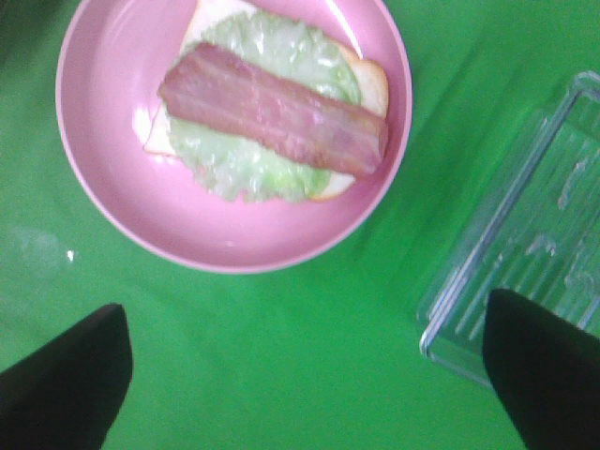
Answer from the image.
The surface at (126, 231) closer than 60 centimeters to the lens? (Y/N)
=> Y
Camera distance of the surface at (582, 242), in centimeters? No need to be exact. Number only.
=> 32
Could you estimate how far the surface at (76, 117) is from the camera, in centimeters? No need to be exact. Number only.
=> 27
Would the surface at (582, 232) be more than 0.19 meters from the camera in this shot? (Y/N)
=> Y
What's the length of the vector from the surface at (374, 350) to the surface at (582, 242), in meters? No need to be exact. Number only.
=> 0.16
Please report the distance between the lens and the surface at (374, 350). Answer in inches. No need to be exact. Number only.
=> 13
